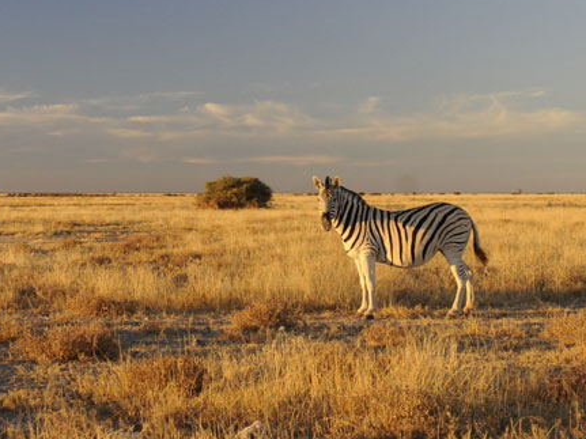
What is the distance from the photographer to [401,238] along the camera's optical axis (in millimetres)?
12458

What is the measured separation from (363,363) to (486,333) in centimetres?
350

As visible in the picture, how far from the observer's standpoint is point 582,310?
12.4 meters

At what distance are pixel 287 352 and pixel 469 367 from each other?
2.01m

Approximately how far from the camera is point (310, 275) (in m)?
14.0

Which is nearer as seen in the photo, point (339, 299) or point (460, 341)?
point (460, 341)

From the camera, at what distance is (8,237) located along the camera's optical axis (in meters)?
30.3

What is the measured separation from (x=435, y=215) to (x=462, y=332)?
9.82 feet

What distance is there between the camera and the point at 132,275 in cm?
1443

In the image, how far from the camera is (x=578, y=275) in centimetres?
1497

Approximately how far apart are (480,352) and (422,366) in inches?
88.0

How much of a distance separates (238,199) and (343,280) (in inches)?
1887

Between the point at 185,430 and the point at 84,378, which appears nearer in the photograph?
the point at 185,430

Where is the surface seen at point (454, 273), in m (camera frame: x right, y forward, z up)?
(2.26, 12.39, -0.80)

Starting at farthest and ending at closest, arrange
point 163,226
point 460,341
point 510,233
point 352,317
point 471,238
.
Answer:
point 163,226 > point 510,233 > point 471,238 > point 352,317 > point 460,341

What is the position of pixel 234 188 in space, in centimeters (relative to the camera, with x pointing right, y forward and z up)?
(-470, 6202, 237)

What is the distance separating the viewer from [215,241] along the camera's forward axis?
25.2m

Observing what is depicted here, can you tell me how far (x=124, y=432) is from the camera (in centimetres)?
541

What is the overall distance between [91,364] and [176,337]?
6.30 feet

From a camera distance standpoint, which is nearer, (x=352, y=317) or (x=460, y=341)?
(x=460, y=341)

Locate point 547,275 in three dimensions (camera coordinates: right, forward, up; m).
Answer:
(4.19, 14.74, -0.95)

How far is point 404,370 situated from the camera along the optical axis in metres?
6.87

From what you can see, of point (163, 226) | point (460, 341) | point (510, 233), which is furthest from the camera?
point (163, 226)
